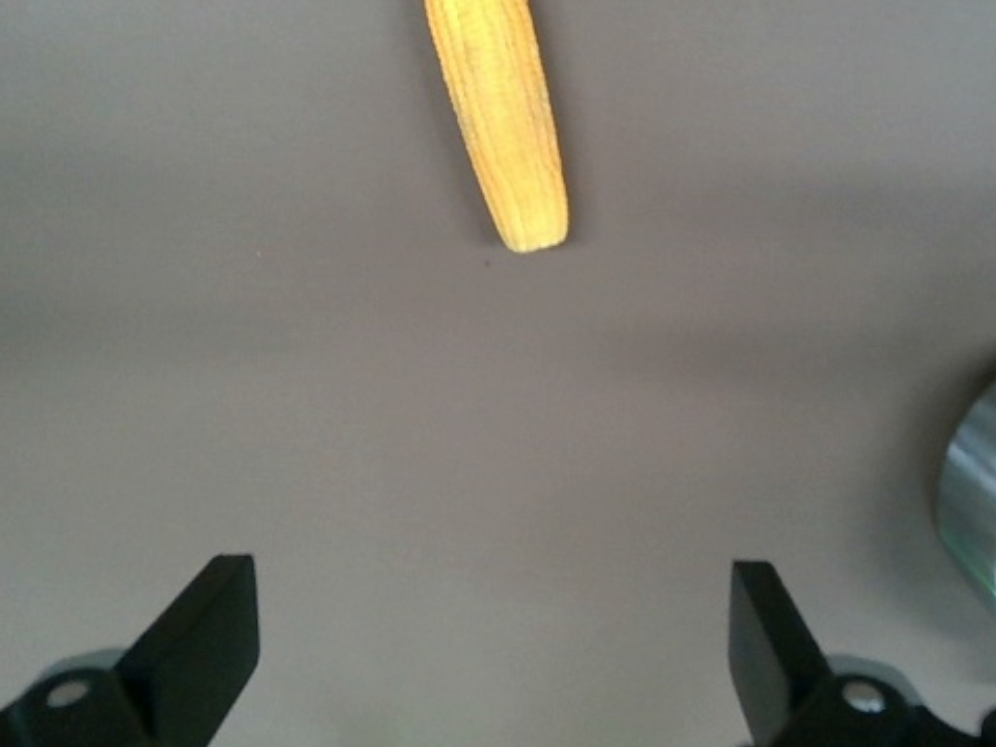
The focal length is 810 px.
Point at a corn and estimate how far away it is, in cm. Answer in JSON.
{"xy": [477, 7], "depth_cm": 39.0}
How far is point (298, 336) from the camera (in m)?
0.49
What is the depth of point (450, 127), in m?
0.45
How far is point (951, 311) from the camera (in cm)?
49.4
